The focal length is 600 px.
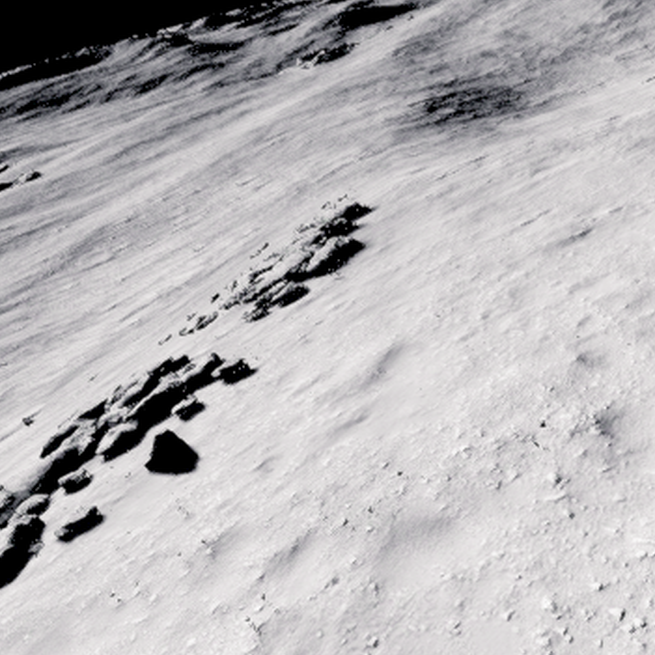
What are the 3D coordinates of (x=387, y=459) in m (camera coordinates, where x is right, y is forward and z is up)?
(0.65, 6.84, -1.42)

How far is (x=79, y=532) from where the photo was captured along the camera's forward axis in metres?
8.97

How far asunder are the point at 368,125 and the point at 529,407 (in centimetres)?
4082

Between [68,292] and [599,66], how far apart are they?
4631 centimetres

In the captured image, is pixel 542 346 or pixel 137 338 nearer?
pixel 542 346

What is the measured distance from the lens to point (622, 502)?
4.88m

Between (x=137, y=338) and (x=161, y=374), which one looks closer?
(x=161, y=374)

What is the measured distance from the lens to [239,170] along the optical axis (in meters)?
45.3

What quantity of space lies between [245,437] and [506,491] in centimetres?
469

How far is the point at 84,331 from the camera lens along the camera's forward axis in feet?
91.2

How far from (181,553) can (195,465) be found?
215cm

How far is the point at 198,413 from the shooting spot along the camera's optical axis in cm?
1122

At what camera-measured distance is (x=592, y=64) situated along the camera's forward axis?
169 feet

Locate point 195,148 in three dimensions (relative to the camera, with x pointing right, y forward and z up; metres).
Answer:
(-17.18, 74.55, 23.37)

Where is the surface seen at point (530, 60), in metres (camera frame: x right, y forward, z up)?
(21.62, 61.19, 28.58)

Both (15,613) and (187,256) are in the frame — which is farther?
(187,256)

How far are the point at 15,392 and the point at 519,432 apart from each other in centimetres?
2297

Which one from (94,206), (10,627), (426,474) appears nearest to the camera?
(426,474)

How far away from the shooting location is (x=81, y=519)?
29.6 ft

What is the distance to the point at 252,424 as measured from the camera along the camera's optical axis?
31.4ft

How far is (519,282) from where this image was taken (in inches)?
394

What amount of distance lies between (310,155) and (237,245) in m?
14.1

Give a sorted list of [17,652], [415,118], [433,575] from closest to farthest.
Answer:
[433,575] < [17,652] < [415,118]
